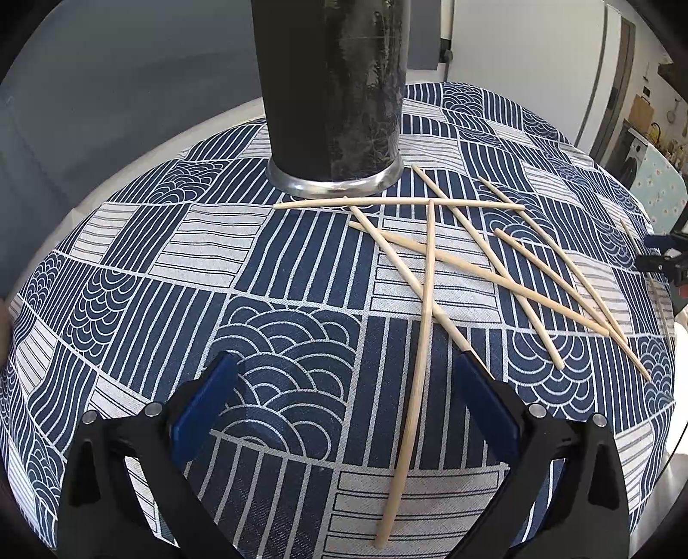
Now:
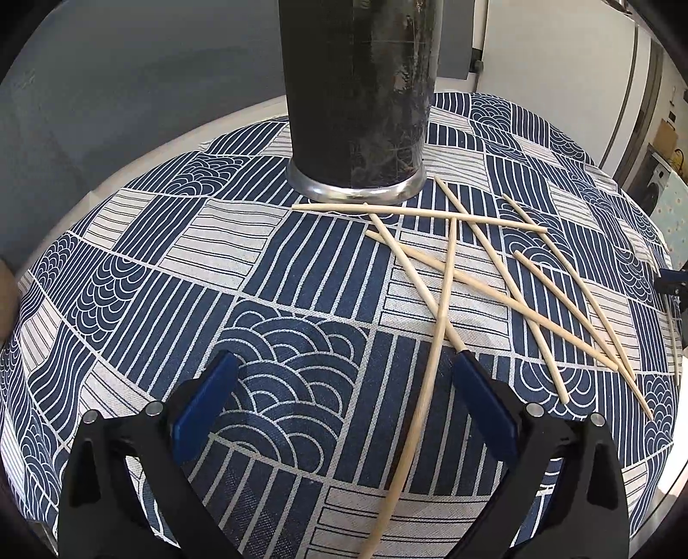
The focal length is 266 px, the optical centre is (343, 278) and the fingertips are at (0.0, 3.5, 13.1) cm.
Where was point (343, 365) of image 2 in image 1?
[340, 350]
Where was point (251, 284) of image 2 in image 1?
[242, 280]
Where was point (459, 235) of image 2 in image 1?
[440, 218]
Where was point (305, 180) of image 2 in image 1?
[285, 178]
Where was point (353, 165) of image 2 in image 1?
[332, 159]
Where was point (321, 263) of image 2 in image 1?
[309, 256]
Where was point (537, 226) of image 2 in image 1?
[515, 204]
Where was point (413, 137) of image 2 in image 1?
[388, 128]
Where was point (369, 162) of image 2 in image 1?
[347, 155]
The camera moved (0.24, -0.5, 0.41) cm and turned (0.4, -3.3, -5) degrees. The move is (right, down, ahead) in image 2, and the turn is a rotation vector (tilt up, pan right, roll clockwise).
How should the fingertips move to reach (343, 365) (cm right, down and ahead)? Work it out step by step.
Same point in image 1: (340, 350)
Lens distortion: too large to triangulate
Depth by eye ~ 11.4 cm
Right of the camera ~ 0.0 cm
Down from the camera ~ 3.9 cm
Offset = (right, down, depth) - fingertips = (0.0, 3.9, 11.4) - (0.0, 3.5, 13.1) = (0.0, 0.4, -1.7) cm
Would closing now pinch that exact spot? yes
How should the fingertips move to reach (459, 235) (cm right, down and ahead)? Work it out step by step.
Same point in image 1: (440, 218)
Lens distortion: small
Corrected for the turn = (440, 218) rotated by (-0.4, 3.3, 5) degrees = (463, 228)
Disparity in y = 228 - 235 = -7 px, too small to triangulate
Depth by eye ~ 16.4 cm
Right of the camera ~ 7.7 cm
Down from the camera ~ -2.9 cm
Offset = (right, down, depth) - fingertips = (7.7, -2.9, 16.4) - (0.0, 3.5, 13.1) = (7.7, -6.4, 3.3) cm
Would closing now pinch that exact spot? no
